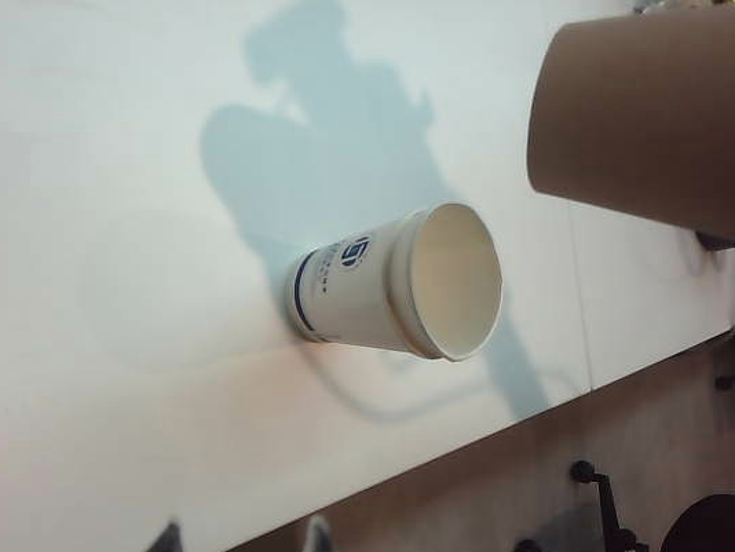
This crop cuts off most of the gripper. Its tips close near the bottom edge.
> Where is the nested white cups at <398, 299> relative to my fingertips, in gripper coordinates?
49 mm right, 57 mm down, 182 mm forward
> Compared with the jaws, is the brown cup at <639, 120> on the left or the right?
right
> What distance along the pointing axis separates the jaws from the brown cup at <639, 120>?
107 mm
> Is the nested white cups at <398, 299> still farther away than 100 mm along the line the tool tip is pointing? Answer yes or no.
yes
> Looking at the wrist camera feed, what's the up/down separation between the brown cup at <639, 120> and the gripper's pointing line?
39 mm up
